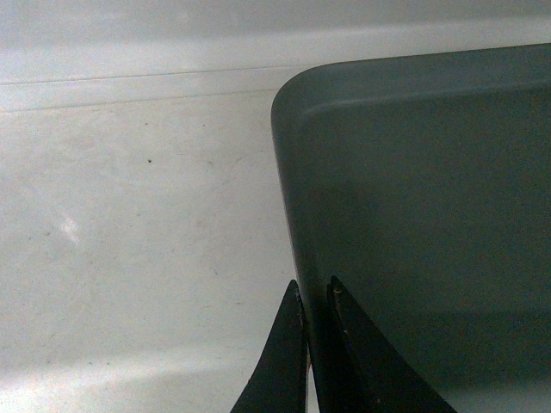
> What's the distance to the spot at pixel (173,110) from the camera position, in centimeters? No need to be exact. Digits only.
28
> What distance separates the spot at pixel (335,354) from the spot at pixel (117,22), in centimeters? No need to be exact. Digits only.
26
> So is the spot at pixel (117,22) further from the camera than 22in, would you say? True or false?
false
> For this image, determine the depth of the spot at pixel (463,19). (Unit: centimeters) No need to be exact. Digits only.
27
